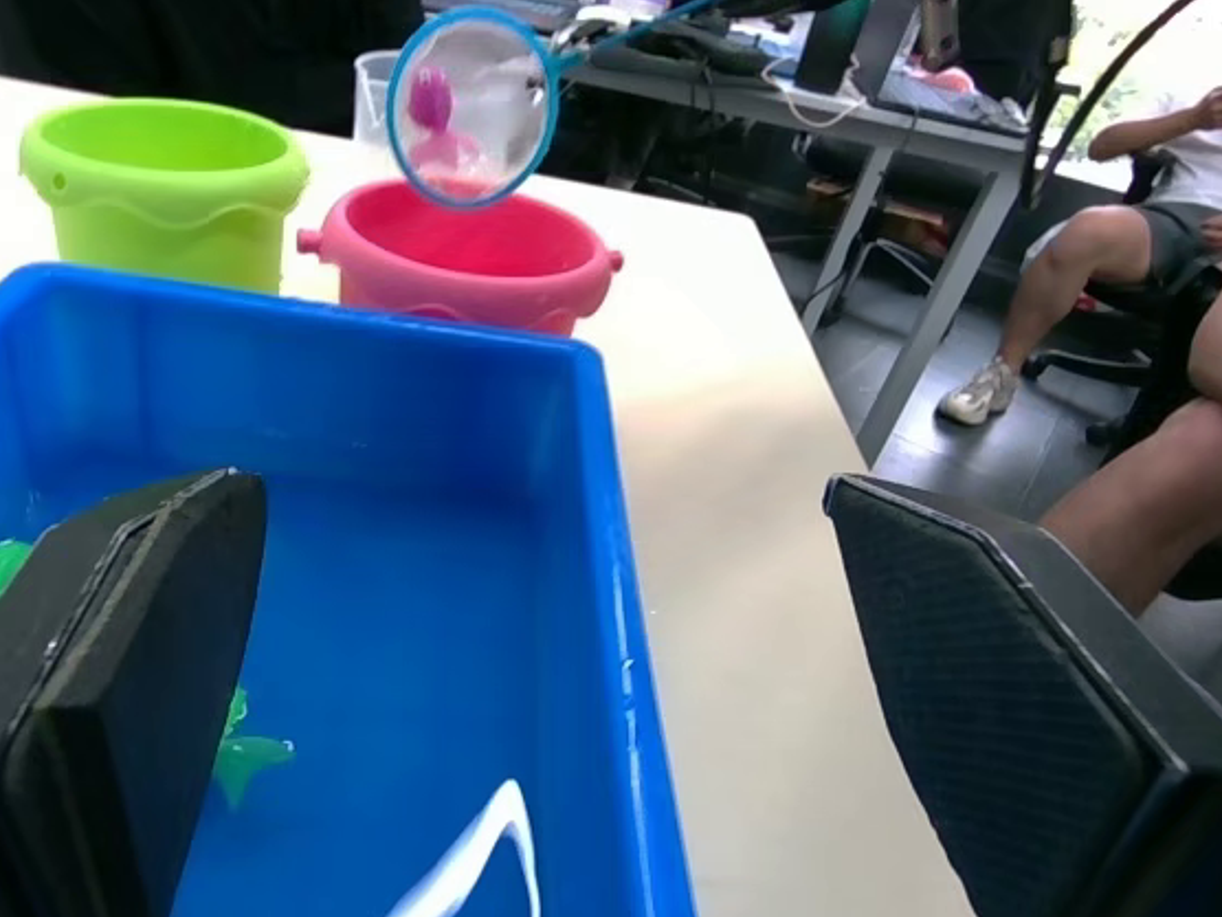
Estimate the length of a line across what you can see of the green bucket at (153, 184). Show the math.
Actual size ≈ 10.1 cm
Edge pixels: (20, 163), (291, 207)
Apparent size = √((291 − 20)² + (207 − 163)²) = 275 px
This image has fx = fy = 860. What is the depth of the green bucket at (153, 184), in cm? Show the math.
Distance = focal length × actual size ÷ apparent size = 860 × 10.1 ÷ 275 = 31.6 cm
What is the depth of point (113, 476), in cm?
28.7
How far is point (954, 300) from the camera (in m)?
1.30
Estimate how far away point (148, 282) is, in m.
0.28
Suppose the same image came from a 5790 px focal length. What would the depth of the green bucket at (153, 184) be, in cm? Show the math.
Distance = focal length × actual size ÷ apparent size = 5790 × 10.1 ÷ 275 = 212.7 cm
